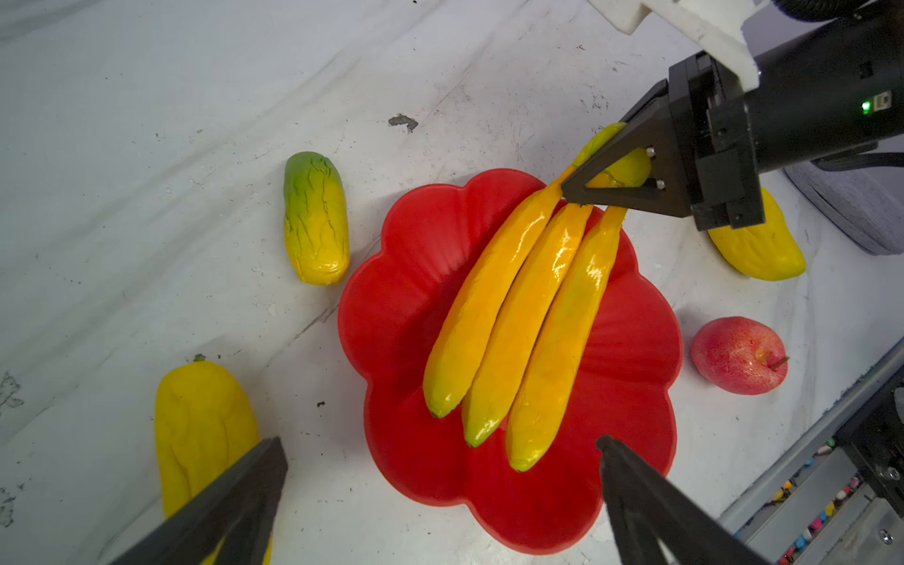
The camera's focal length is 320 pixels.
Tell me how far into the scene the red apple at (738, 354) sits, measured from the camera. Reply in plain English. Relative to the camera, the red apple at (738, 354) sits at a depth of 25.3 cm.
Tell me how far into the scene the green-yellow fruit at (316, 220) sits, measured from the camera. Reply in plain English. Relative to the camera, the green-yellow fruit at (316, 220) sits at a depth of 23.8 cm.
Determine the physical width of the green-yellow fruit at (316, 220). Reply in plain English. Measured across, the green-yellow fruit at (316, 220) comes to 4.5 cm.
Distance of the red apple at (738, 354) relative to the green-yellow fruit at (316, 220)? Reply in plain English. The distance of the green-yellow fruit at (316, 220) from the red apple at (738, 354) is about 34.5 cm.
